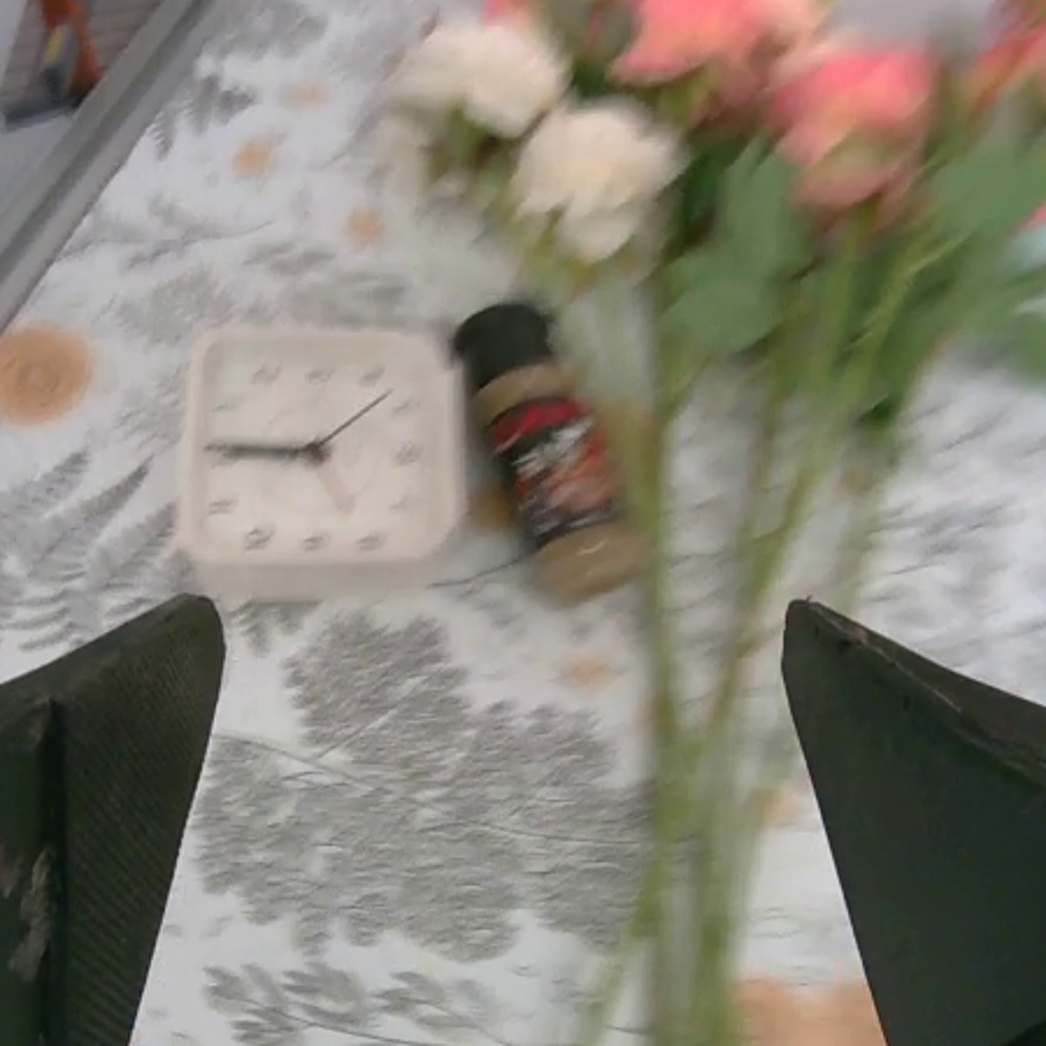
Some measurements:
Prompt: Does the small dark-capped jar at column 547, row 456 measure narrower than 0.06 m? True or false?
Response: True.

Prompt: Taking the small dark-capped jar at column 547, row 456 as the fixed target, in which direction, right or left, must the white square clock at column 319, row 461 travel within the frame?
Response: Right.

